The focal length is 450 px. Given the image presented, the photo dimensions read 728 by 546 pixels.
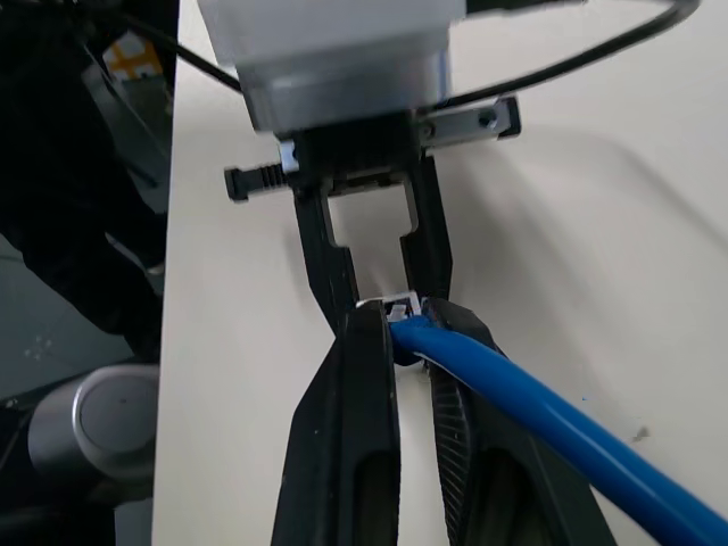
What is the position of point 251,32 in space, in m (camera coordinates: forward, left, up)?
(0.082, 0.020, 0.045)

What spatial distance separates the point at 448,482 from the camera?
7.2 cm

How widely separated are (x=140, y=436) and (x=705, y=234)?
343 mm

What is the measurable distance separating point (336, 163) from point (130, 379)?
277 mm

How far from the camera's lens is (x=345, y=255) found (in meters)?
0.151

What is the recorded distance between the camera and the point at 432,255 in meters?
0.150

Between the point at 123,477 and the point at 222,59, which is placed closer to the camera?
the point at 222,59

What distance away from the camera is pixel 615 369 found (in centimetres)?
15.4

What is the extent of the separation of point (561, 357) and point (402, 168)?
3.44 inches

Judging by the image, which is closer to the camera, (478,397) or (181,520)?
(478,397)

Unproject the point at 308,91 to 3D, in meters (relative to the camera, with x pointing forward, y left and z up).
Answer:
(0.095, 0.011, 0.039)

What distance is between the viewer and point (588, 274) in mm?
174

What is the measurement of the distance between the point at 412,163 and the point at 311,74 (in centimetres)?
5.5

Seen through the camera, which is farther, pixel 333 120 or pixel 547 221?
pixel 547 221

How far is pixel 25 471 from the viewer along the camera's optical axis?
11.77 inches

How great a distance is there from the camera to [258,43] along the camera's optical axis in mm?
83

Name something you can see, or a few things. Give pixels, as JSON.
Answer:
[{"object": "blue cable", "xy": [535, 416]}]

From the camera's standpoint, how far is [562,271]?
177mm
